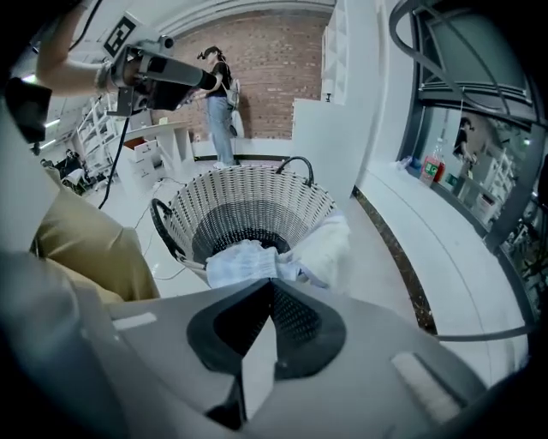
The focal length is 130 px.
Question: Can you tell how far the point at (185, 292) is from the camera? Tell me briefly.
Answer: 455mm.

Question: Of the point at (324, 119) and the basket seen at (249, 201), which lies nearer to the camera? Tell me briefly.
Answer: The basket seen at (249, 201), by the look of it.

Question: Depth estimate for the point at (209, 179), please. Tell me briefly.
Answer: 424mm.

Question: Which is the closer of the two, the point at (158, 170) or the point at (211, 99)? Tell me briefly.
Answer: Should be the point at (211, 99).

Question: Between the point at (305, 189) and the point at (242, 213), what's closest to the camera? Tell me briefly.
Answer: The point at (305, 189), by the look of it.

Question: Length of the straight line joining the basket seen at (249, 201) and the point at (305, 189)? Tell me briefly.
Answer: It's about 240mm.

